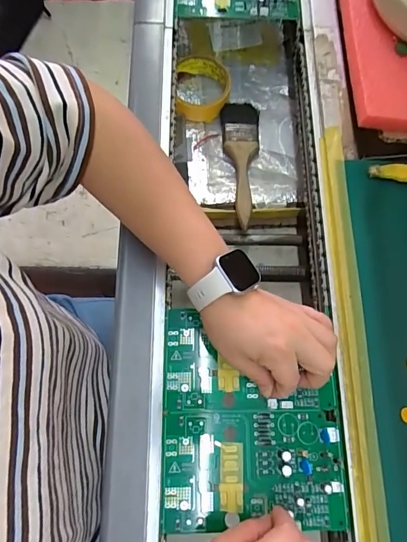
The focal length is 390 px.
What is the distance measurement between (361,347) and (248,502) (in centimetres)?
16.9

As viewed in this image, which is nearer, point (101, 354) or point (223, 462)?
point (223, 462)

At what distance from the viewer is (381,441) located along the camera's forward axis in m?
0.342

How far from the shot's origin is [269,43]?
58.1 centimetres

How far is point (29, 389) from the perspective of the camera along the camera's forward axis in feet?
0.854

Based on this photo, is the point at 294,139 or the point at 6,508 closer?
the point at 6,508

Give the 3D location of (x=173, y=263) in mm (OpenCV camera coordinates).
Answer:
(-26, -6, 343)

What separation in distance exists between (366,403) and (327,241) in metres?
0.163

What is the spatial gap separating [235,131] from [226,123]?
0.017 metres

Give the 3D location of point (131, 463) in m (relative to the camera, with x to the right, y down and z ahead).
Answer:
(-0.062, 0.168, 0.340)

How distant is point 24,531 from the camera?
0.235m

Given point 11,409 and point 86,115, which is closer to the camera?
point 11,409

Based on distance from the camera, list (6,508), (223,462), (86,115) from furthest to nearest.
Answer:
(223,462), (86,115), (6,508)

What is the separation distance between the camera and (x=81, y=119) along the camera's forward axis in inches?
12.28

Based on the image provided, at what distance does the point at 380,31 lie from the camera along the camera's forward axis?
44.8 cm

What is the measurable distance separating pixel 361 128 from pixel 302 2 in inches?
8.48

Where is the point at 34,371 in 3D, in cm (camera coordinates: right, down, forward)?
(-11.4, 6.9, 26.7)

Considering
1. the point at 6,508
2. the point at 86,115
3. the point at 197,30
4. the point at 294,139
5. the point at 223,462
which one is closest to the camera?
the point at 6,508

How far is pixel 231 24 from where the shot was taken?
1.933 ft

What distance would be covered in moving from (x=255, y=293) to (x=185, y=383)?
0.110 m

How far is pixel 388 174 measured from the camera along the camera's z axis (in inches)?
16.66

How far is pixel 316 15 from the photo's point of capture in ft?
1.619

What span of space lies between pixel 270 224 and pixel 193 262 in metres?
0.218
